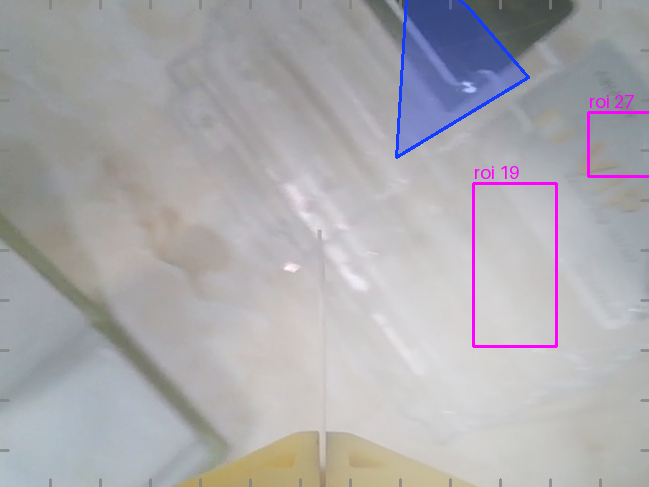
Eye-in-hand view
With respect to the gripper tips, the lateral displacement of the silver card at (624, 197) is 4.1 inches right.
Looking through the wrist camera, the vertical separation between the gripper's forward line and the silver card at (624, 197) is 0.5 inches up.
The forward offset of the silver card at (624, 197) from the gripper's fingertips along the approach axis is 4.0 inches.
